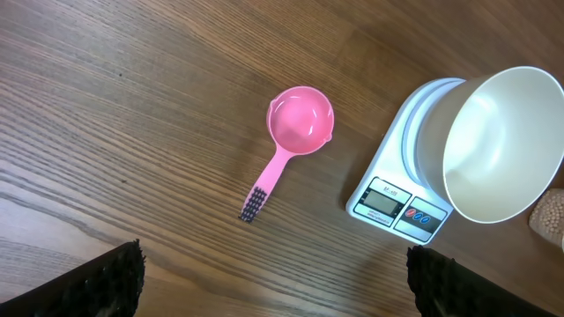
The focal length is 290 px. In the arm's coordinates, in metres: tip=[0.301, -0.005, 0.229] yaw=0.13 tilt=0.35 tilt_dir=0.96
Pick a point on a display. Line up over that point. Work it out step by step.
Display: at (376, 201)
Going straight down, the gripper lands at: (230, 147)
Gap right in the image ≈ 0.185 m
Gap up in the image ≈ -0.073 m
Image right, in the arm's axes = (cos(yaw), sin(yaw)) = (cos(0.13), sin(0.13)) = (0.992, 0.130)
Image up, in the arm's axes = (-sin(yaw), cos(yaw)) = (-0.130, 0.992)
Move = gap right × image right + gap up × image up = 0.185 × (0.992, 0.130) + (-0.073) × (-0.130, 0.992) = (0.193, -0.048) m
New position = tip + move = (0.301, -0.005) + (0.193, -0.048) = (0.494, -0.053) m
Distance to move = √(0.193² + (-0.048)²) = 0.199 m
Lined up before the move (within 0.02 m)? 0.199 ≥ 0.02, so no
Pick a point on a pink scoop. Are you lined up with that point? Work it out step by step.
Pink scoop: at (300, 119)
Going straight down, the gripper lands at: (230, 147)
Gap right in the image ≈ 0.082 m
Gap up in the image ≈ 0.033 m
Image right, in the arm's axes = (cos(yaw), sin(yaw)) = (cos(0.13), sin(0.13)) = (0.992, 0.130)
Image up, in the arm's axes = (-sin(yaw), cos(yaw)) = (-0.130, 0.992)
Move = gap right × image right + gap up × image up = 0.082 × (0.992, 0.130) + 0.033 × (-0.130, 0.992) = (0.077, 0.043) m
New position = tip + move = (0.301, -0.005) + (0.077, 0.043) = (0.378, 0.038) m
Distance to move = √(0.077² + 0.043²) = 0.088 m
Lined up (within 0.02 m)? 0.088 ≥ 0.02, so no
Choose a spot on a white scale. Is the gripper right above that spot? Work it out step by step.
White scale: at (394, 202)
Going straight down, the gripper lands at: (230, 147)
Gap right in the image ≈ 0.211 m
Gap up in the image ≈ -0.076 m
Image right, in the arm's axes = (cos(yaw), sin(yaw)) = (cos(0.13), sin(0.13)) = (0.992, 0.130)
Image up, in the arm's axes = (-sin(yaw), cos(yaw)) = (-0.130, 0.992)
Move = gap right × image right + gap up × image up = 0.211 × (0.992, 0.130) + (-0.076) × (-0.130, 0.992) = (0.219, -0.048) m
New position = tip + move = (0.301, -0.005) + (0.219, -0.048) = (0.520, -0.053) m
Distance to move = √(0.219² + (-0.048)²) = 0.224 m
Lined up (within 0.02 m)? 0.224 ≥ 0.02, so no
